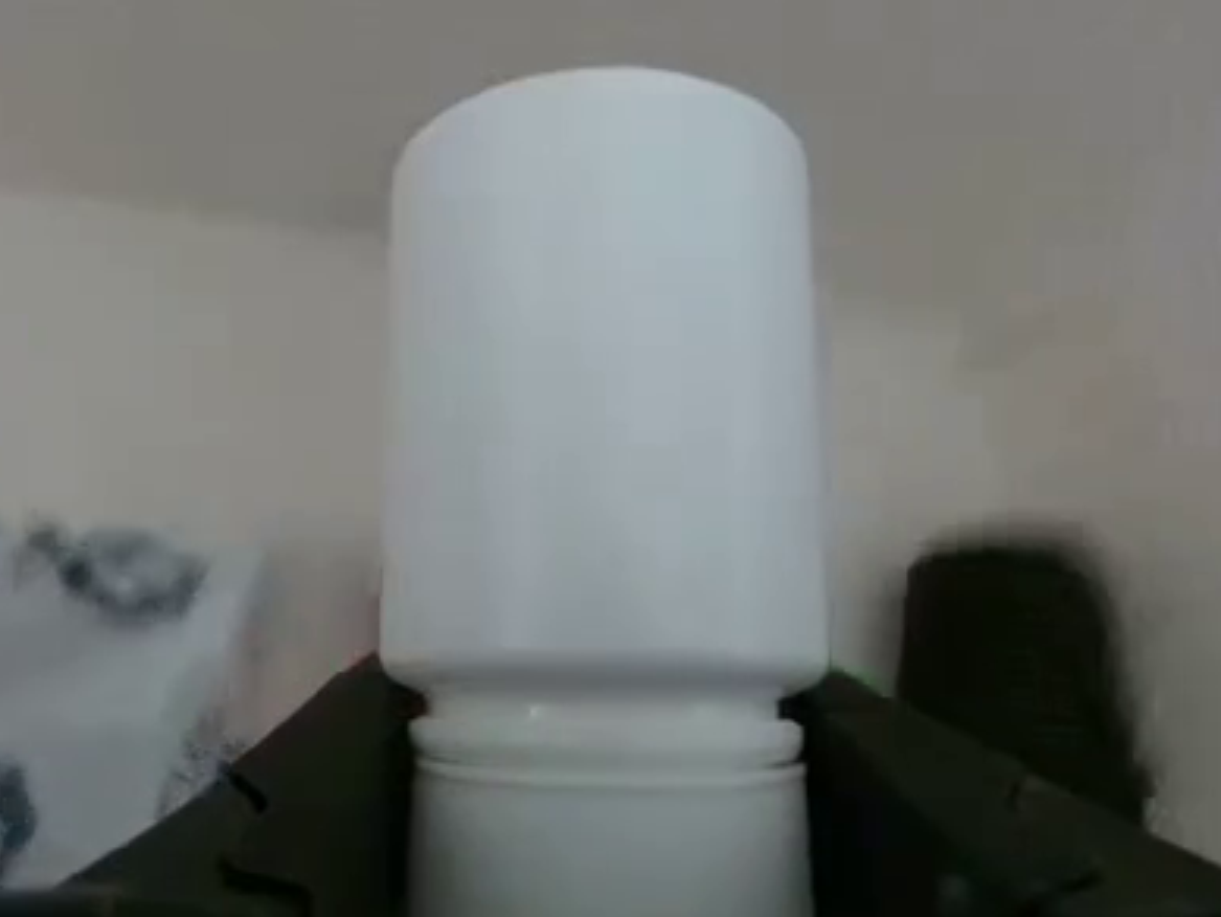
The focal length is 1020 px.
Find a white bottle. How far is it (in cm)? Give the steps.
Position in the image: (601, 510)
Edge pixels: (387, 518), (820, 518)
Size in pixels = 820 - 387 = 433 px
True size: about 3.9 cm
Distance from the camera = focal length * true size / size in pixels = 1020 * 3.9 / 433 = 9.2 cm
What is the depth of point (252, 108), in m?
0.229
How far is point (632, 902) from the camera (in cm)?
7.9
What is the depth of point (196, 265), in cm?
22.5
